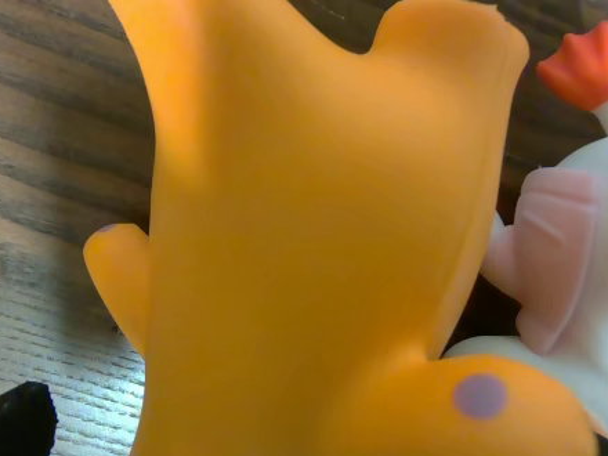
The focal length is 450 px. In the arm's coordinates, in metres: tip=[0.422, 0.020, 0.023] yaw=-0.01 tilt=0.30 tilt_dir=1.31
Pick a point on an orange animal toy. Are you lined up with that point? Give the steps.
Orange animal toy: at (285, 297)
Spot straight below the gripper: (254, 408)
Offset right in the image ≈ 0.004 m
Offset up in the image ≈ 0.029 m
Image right, in the arm's axes = (cos(yaw), sin(yaw)) = (cos(-0.01), sin(-0.01)) = (1.000, -0.010)
Image up, in the arm's axes = (-sin(yaw), cos(yaw)) = (0.010, 1.000)
Move = offset right × image right + offset up × image up = 0.004 × (1.000, -0.010) + 0.029 × (0.010, 1.000) = (0.004, 0.029) m
Goal = tip + move = (0.422, 0.020) + (0.004, 0.029) = (0.426, 0.049) m
Length of the move = √(0.004² + 0.029²) = 0.029 m
Lined up (within 0.02 m)? 0.029 ≥ 0.02, so no
